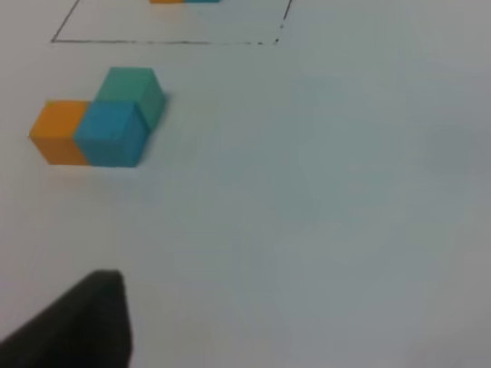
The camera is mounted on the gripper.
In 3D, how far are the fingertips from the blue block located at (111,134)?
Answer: Around 34.0 cm.
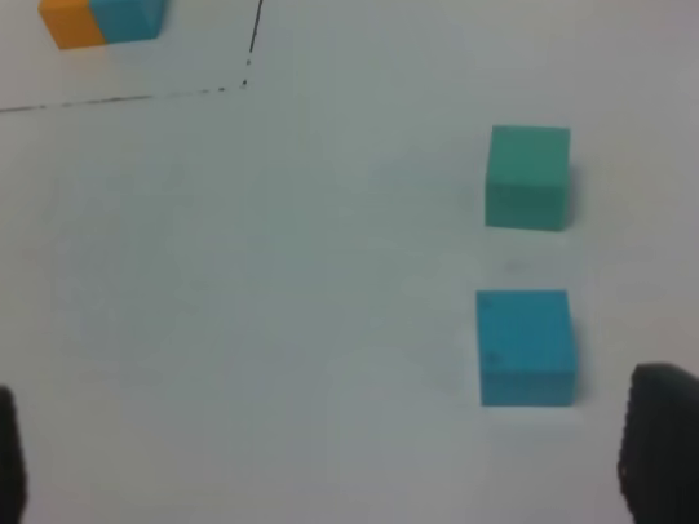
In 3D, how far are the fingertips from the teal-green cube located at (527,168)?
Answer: Around 29.4 cm.
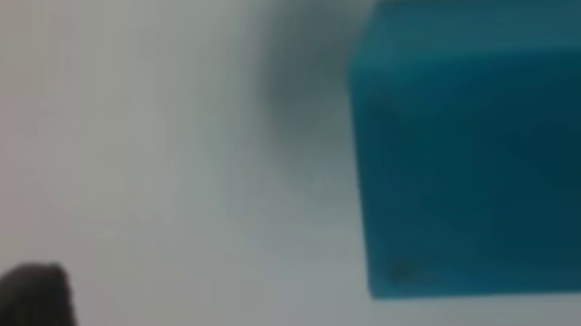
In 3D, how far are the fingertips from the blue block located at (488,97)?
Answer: Around 2.9 cm.
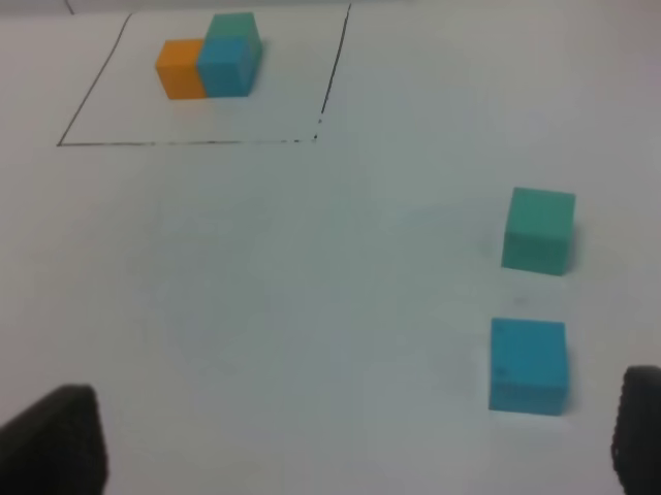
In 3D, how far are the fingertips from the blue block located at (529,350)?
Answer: Around 24.5 cm.
